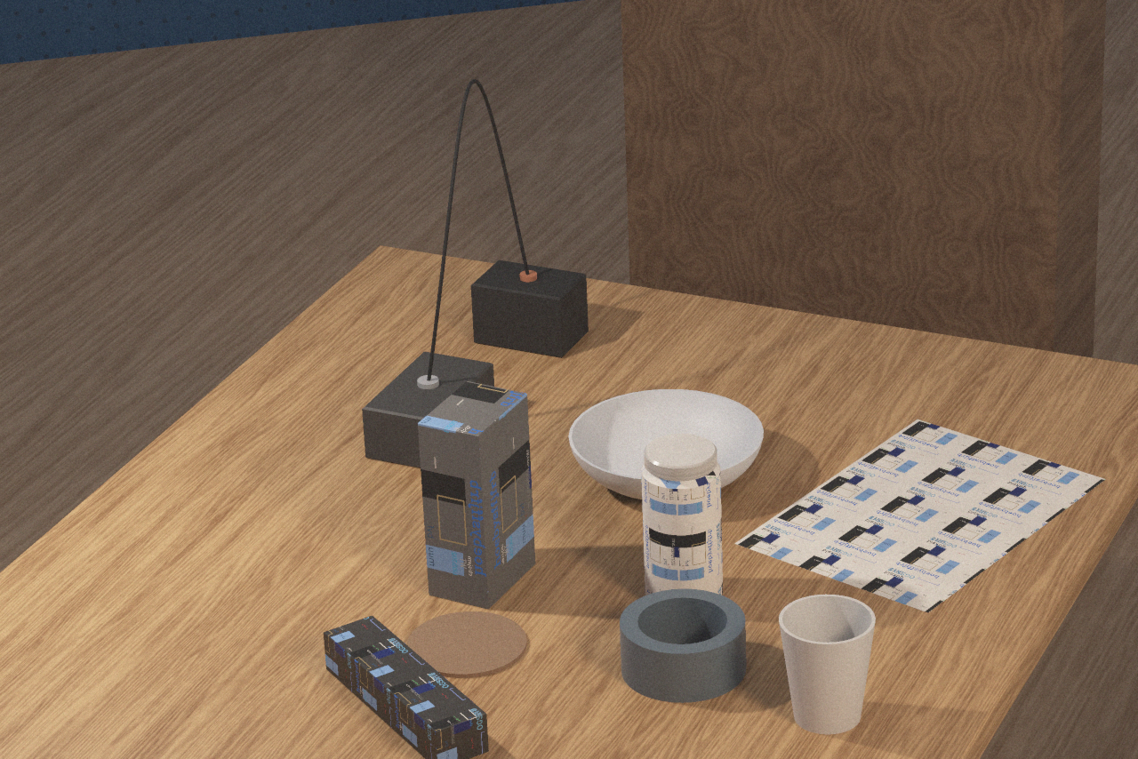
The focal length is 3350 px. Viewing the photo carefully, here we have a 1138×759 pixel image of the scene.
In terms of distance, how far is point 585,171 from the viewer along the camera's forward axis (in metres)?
5.39

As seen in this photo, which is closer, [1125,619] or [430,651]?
[430,651]

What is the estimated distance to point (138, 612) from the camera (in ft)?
9.76

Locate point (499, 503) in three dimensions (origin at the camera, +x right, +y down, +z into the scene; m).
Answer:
(-0.061, 0.109, 2.935)

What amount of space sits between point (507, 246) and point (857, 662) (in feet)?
8.12

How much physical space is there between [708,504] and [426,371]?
18.15 inches

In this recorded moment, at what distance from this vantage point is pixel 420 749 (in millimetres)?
2750

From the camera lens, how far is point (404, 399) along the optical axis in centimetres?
320.2

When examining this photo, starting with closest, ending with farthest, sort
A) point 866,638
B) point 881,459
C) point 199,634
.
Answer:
point 866,638 < point 199,634 < point 881,459

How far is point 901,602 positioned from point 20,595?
786mm

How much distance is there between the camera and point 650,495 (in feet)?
9.49

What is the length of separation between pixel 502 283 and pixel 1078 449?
61.4 centimetres

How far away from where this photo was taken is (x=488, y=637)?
9.534 ft

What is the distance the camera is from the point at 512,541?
2.97 m

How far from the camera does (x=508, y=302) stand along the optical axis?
3390 mm

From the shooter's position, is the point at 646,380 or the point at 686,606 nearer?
the point at 686,606

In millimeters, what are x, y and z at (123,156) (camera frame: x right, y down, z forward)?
(-733, -366, 5513)
